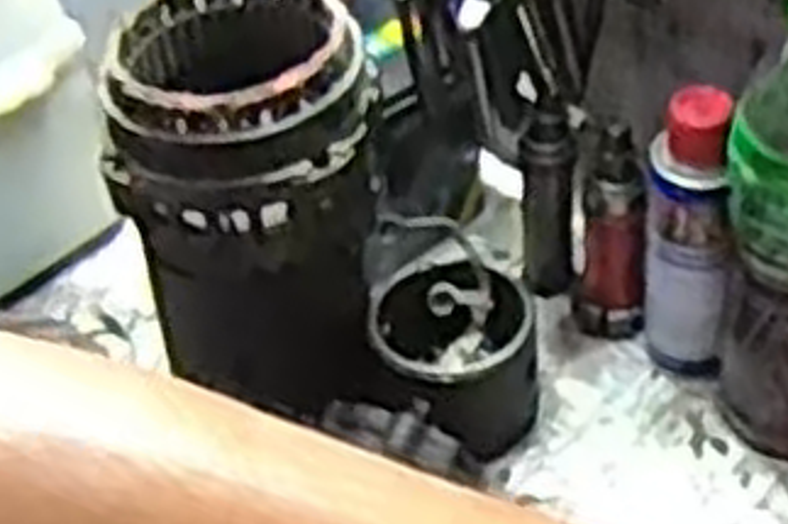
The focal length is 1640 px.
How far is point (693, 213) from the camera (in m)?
0.845
